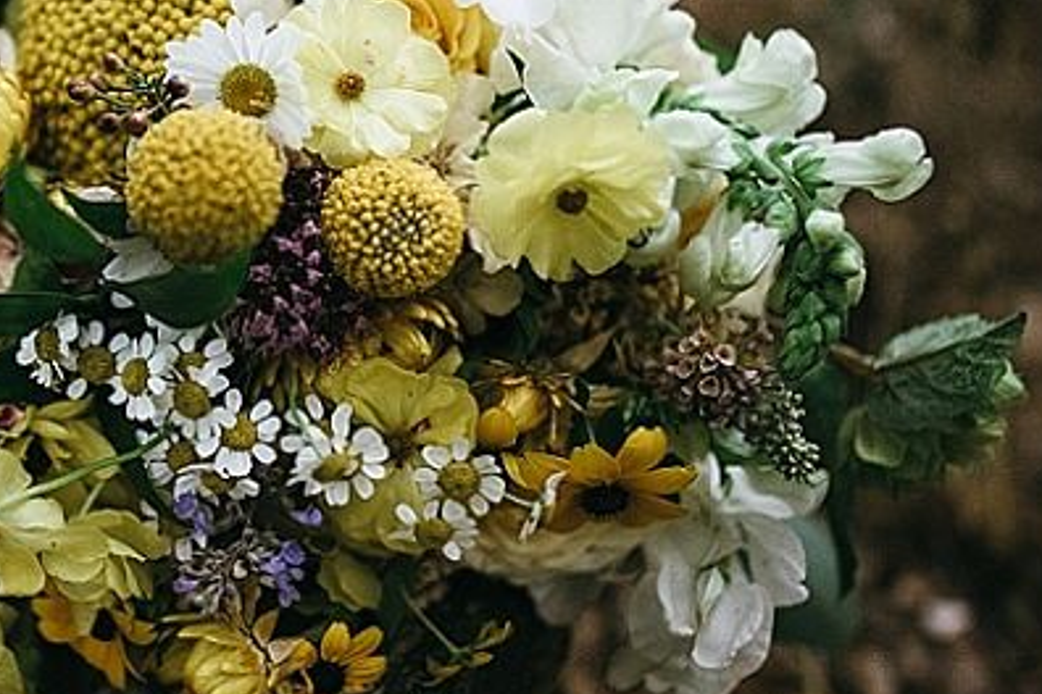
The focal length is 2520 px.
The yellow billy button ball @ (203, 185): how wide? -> 3.1 centimeters
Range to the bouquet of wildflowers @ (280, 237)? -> 53.5 centimeters
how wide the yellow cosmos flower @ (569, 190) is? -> 4.3 centimeters
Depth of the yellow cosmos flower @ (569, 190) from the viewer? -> 51.9 centimeters
